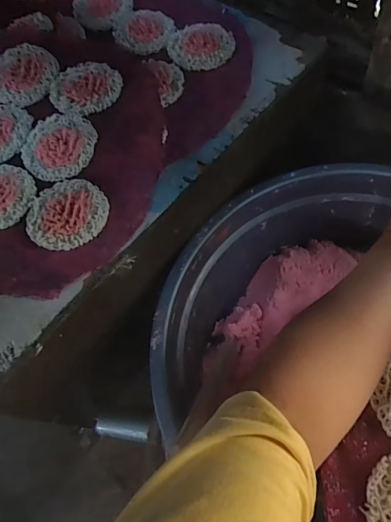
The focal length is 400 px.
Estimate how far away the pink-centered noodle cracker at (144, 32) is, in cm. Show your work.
Edges: (112, 32), (175, 31)
Physical size ≈ 8.1 cm
Apparent size = sqrt((175 - 112)^2 + (32 - 31)^2) = 63 px
Depth = focal length * physical size / apparent size = 400 * 8.1 / 63 = 51.4 cm
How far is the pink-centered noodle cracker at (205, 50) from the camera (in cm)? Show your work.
Edges: (166, 47), (235, 47)
Physical size ≈ 8.5 cm
Apparent size = 235 - 166 = 69 px
Depth = focal length * physical size / apparent size = 400 * 8.5 / 69 = 49.3 cm
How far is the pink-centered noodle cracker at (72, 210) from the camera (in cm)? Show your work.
Edges: (25, 216), (108, 216)
Physical size ≈ 8.1 cm
Apparent size = 108 - 25 = 83 px
Depth = focal length * physical size / apparent size = 400 * 8.1 / 83 = 39.0 cm
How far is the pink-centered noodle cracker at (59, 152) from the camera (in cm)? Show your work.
Edges: (21, 151), (94, 151)
Physical size ≈ 7.9 cm
Apparent size = 94 - 21 = 73 px
Depth = focal length * physical size / apparent size = 400 * 7.9 / 73 = 43.3 cm
